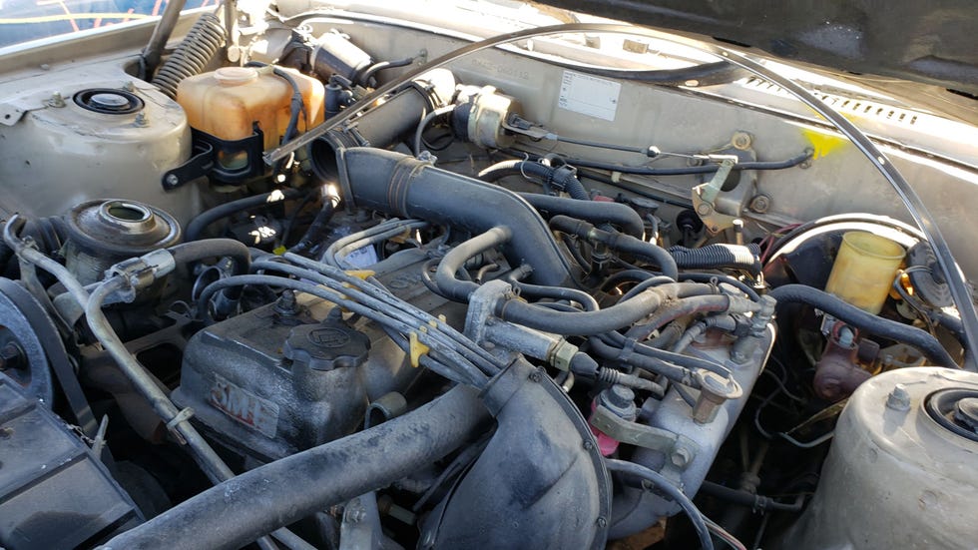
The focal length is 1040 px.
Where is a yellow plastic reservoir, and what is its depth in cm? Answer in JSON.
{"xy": [248, 102], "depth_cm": 128.8}
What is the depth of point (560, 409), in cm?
84.3
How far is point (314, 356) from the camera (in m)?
0.868
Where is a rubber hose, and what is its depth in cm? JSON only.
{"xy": [691, 169], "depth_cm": 125.7}
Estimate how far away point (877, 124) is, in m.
1.229
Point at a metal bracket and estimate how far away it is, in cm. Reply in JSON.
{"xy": [642, 434], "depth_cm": 92.0}
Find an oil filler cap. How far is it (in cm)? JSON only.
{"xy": [326, 345], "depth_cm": 88.1}
